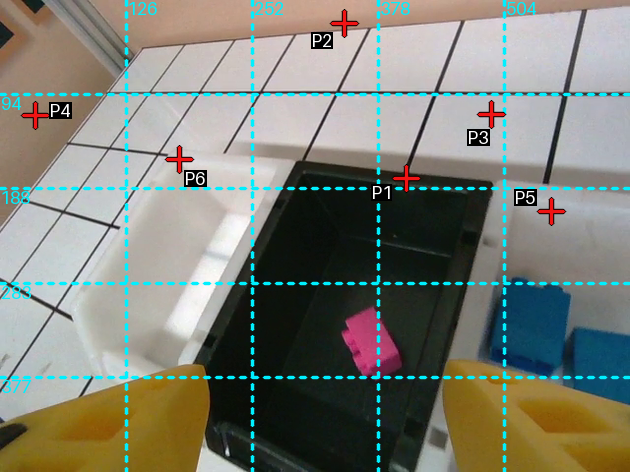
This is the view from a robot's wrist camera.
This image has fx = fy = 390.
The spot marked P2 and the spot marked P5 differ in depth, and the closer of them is the spot marked P5.
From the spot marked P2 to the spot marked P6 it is 10.7 inches.
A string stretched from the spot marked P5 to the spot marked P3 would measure 6.3 inches.
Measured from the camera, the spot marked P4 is 22.8 inches away.
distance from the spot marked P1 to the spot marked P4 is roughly 24.2 inches
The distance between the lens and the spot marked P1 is 8.4 inches.
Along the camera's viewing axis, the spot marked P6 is 11.9 inches out.
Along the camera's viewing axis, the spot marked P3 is 12.3 inches out.
